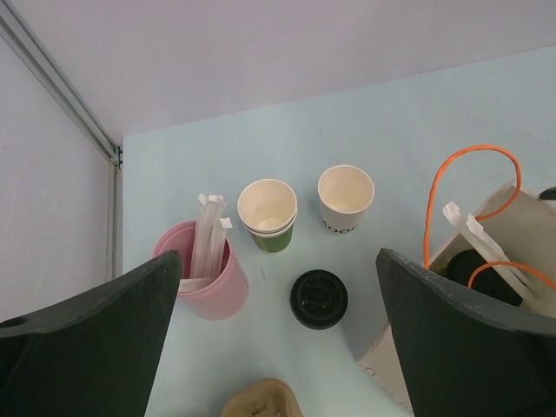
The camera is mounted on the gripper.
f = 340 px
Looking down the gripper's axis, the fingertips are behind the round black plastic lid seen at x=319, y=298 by 5.7 in.
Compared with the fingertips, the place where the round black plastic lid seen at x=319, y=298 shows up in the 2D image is lower.
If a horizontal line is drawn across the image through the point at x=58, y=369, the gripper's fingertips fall above it.
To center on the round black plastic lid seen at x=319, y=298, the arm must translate right.
